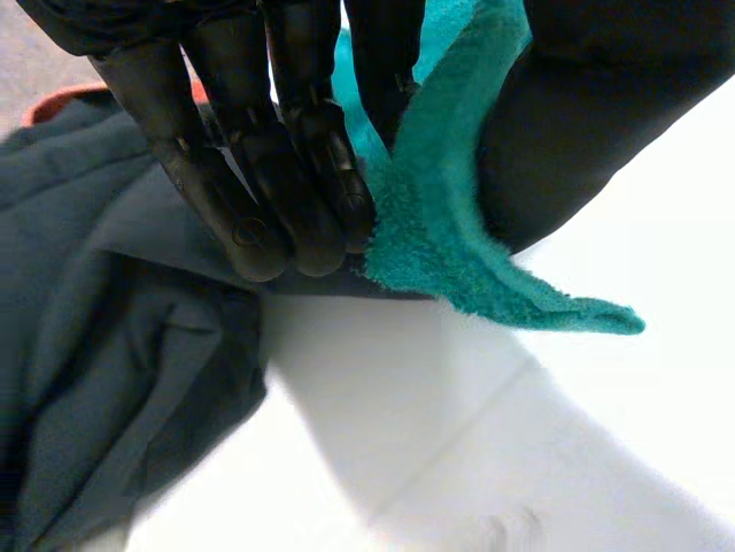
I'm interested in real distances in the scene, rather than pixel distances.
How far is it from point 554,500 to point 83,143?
9.01 inches

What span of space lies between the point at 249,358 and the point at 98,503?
7.3 cm

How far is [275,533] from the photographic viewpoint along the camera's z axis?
0.163 metres

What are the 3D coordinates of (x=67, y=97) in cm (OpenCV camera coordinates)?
(-19.1, -11.6, 28.4)

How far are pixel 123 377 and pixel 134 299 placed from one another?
0.095ft

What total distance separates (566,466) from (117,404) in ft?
0.520

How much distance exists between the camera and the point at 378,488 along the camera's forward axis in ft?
0.529

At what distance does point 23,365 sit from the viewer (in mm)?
159

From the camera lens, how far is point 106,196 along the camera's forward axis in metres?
0.186

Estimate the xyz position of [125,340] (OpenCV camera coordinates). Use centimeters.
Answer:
(-8.9, 2.2, 16.5)

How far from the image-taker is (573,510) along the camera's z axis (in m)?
0.143

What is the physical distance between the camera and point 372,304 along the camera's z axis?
0.644 ft

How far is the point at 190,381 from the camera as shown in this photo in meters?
0.169

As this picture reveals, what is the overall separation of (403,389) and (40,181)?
0.165 m

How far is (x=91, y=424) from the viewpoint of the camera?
16.1 cm

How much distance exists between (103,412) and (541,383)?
158 millimetres

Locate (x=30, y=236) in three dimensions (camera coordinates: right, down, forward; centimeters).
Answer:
(-12.7, -1.6, 16.8)

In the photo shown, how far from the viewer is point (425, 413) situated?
0.552 feet
